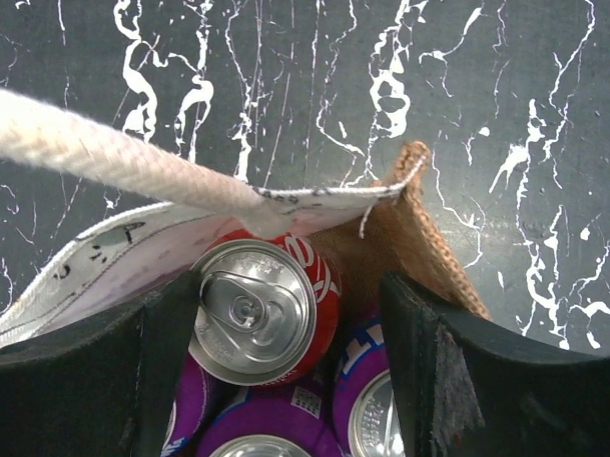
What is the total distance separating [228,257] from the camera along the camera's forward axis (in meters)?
0.15

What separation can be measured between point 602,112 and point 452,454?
25.4 cm

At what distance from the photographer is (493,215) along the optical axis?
9.83 inches

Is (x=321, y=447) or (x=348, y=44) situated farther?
(x=348, y=44)

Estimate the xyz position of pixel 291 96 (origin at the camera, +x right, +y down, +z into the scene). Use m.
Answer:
(-0.009, -0.087, 0.262)

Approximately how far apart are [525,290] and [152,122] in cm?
27.0

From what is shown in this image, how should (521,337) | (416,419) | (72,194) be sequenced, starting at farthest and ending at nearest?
(72,194)
(416,419)
(521,337)

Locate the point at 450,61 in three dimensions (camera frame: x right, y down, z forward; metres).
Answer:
(0.094, -0.108, 0.252)

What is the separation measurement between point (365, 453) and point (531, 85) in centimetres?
23.7

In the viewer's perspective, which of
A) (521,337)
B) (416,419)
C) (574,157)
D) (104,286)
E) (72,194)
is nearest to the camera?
(521,337)

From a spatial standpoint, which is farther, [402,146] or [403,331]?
[402,146]

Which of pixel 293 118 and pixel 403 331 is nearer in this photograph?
pixel 403 331

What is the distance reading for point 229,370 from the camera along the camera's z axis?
14.9 centimetres

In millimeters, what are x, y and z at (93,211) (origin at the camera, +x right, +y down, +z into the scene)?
(-147, -12, 274)

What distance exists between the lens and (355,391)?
0.15 metres

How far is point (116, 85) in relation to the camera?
0.27 metres

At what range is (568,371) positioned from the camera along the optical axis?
46 millimetres

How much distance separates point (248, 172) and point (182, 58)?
9.1 centimetres

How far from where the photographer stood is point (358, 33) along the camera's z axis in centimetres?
25.8

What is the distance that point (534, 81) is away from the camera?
24.7 cm

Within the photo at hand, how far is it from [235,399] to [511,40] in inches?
10.44

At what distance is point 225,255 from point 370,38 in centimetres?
18.8

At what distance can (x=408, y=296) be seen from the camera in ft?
0.38
